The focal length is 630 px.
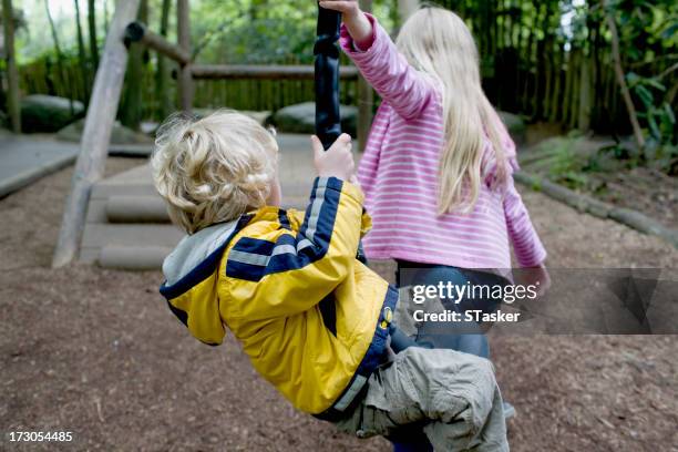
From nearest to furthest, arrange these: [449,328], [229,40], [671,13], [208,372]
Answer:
[449,328]
[208,372]
[671,13]
[229,40]

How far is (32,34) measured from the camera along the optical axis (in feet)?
72.9

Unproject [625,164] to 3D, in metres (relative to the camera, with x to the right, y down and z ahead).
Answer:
(2.47, -0.53, 5.43)

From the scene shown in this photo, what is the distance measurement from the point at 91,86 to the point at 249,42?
3.02m

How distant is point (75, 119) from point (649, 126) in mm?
9002

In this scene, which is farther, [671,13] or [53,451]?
[671,13]

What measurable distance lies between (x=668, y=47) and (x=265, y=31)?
768cm

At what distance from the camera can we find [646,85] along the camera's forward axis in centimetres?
612

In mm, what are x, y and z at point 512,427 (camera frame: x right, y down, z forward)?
(642, 744, 2328)

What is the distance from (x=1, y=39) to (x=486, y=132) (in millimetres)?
13107

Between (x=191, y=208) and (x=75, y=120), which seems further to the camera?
(x=75, y=120)

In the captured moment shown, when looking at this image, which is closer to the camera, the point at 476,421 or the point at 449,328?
the point at 476,421

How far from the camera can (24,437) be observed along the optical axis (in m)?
2.24

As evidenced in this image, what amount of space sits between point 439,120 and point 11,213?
4081 mm

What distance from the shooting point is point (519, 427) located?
232cm

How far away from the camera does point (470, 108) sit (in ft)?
6.07

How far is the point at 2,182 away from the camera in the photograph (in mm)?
5301

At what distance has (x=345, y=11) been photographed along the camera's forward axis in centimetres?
147

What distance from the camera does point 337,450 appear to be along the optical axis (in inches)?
88.1

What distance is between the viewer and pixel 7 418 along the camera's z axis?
7.72 feet

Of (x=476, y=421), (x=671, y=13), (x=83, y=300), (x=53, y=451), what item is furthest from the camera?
(x=671, y=13)

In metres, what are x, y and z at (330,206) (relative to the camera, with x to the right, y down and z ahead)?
(-0.02, -0.04, 1.26)

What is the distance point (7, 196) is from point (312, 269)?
4.88 metres
